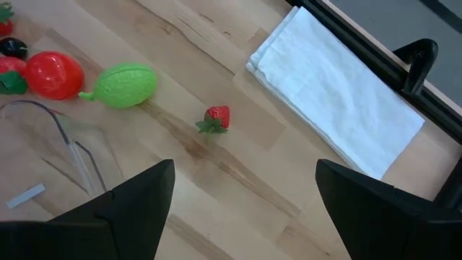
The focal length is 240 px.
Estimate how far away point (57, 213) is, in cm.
28.1
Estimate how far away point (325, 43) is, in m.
0.316
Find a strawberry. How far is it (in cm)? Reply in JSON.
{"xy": [216, 118], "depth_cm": 27.4}
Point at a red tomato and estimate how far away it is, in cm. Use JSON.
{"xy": [54, 74], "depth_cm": 25.4}
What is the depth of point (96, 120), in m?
0.292
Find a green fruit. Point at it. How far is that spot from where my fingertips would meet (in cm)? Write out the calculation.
Where the fingertips would meet: pixel (252, 169), depth ~ 10.9 cm
Green fruit: pixel (125, 85), depth ~ 25.6 cm
Forward = object depth - fingertip depth = 25.6 - 10.9 = 14.7 cm
Right of the fingertips ~ -12.4 cm
Down from the fingertips ~ -6.7 cm
Total distance = sqrt(forward**2 + right**2 + down**2) = sqrt(14.7**2 + (-12.4)**2 + (-6.7)**2) = 20.4 cm
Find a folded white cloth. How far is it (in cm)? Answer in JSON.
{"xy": [336, 90], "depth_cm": 31.6}
